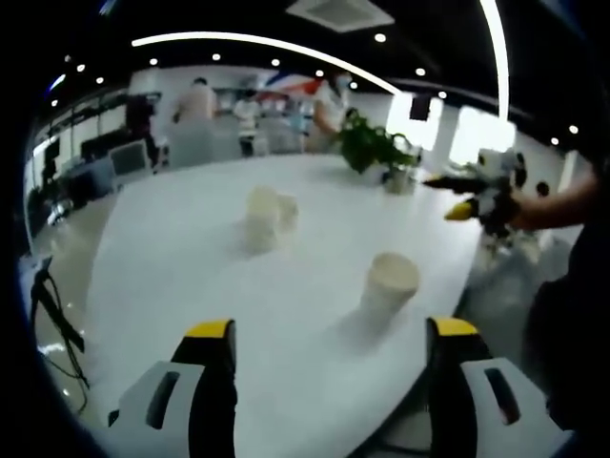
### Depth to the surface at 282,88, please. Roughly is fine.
4257 millimetres

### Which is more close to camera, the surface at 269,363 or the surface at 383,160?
the surface at 269,363

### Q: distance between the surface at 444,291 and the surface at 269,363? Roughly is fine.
351 millimetres

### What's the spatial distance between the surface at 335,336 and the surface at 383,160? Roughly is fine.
781 millimetres

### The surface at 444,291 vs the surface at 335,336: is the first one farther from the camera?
yes

